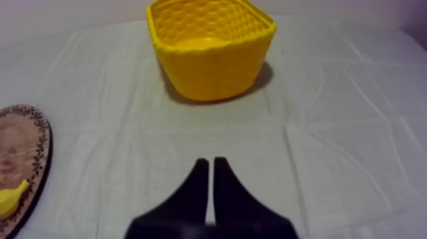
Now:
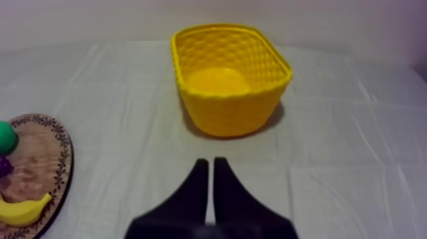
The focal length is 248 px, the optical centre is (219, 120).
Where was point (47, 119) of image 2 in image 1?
[26, 108]
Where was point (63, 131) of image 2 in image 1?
[41, 117]
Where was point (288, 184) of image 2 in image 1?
[286, 144]
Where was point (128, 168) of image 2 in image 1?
[108, 144]
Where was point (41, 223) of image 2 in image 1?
[20, 213]
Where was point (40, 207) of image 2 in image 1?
[17, 195]
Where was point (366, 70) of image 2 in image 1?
[355, 32]
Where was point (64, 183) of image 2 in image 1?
[42, 168]
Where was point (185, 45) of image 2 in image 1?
[162, 16]
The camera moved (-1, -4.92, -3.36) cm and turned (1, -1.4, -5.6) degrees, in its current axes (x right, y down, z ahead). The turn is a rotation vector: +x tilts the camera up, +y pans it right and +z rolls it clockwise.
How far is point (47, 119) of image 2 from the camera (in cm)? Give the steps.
In image 1: (26, 108)
Lens distortion: too large to triangulate
Estimated depth ≈ 40.5 cm
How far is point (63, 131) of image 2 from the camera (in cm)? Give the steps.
In image 1: (41, 117)
Lens distortion: too large to triangulate
Estimated depth ≈ 38.5 cm
